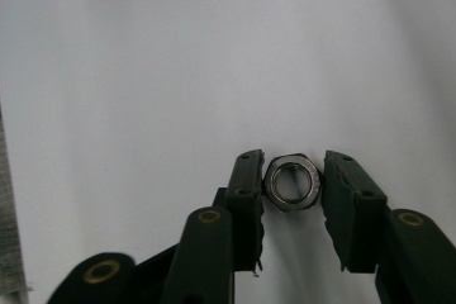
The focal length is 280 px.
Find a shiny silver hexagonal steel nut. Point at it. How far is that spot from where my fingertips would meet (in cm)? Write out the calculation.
Where the fingertips would meet: pixel (287, 168), depth: about 11.2 cm
Shiny silver hexagonal steel nut: pixel (294, 161), depth: about 9.0 cm
Ahead = object depth - fingertip depth = 9.0 - 11.2 = -2.2 cm
Right of the fingertips: about 0.1 cm
Down from the fingertips: about -0.3 cm
Distance = sqrt(ahead^2 + right^2 + down^2) = sqrt((-2.2)^2 + 0.1^2 + (-0.3)^2) = 2.2 cm
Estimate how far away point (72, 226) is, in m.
0.12
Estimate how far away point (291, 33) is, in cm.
12.6
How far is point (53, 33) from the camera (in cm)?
13.9
